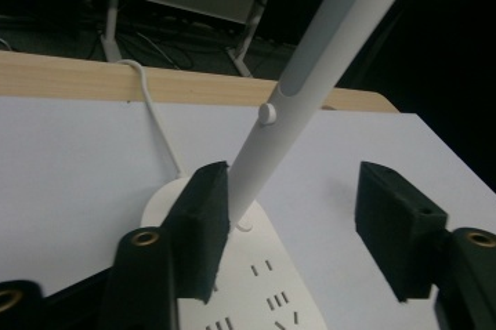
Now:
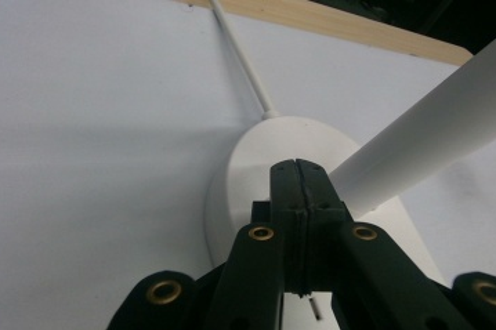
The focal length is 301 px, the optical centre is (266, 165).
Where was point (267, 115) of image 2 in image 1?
[178, 176]
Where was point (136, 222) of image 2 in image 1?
[86, 257]
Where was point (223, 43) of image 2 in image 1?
[152, 126]
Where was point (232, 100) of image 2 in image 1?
[158, 167]
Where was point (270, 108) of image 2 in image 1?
[180, 170]
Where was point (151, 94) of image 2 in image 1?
[97, 171]
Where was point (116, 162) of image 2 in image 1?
[72, 220]
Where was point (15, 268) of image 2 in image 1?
hidden
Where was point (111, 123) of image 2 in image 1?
[68, 195]
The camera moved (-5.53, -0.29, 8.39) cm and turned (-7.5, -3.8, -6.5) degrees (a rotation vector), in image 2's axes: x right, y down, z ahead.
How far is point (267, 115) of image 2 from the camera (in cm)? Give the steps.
In image 1: (178, 176)
Lens distortion: small
Without the rotation = (178, 176) rotated by (7.5, 3.8, 6.5) degrees = (200, 128)
Parallax in x = 200 − 267 = -67 px
Pixels from centre = 200 − 266 = -66 px
Depth = (focal length × move right − pixels from centre × move ahead) ÷ parallax = (301 × (-5.53) − (-66) × 8.39) ÷ (-67) = (-1664.53 − (-553.74)) ÷ (-67) = -1110.79 ÷ (-67) = 16.6 cm
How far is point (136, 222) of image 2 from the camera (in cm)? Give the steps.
In image 1: (86, 257)
Lens distortion: small
Without the rotation = (86, 257) rotated by (7.5, 3.8, 6.5) degrees = (110, 195)
Parallax in y = 195 − 222 = -27 px
Pixels from centre = 195 − 165 = 30 px
Depth = (focal length × move down − pixels from centre × move ahead) ÷ parallax = (301 × (-0.29) − 30 × 8.39) ÷ (-27) = (-87.29 − 251.7) ÷ (-27) = -338.99 ÷ (-27) = 12.6 cm
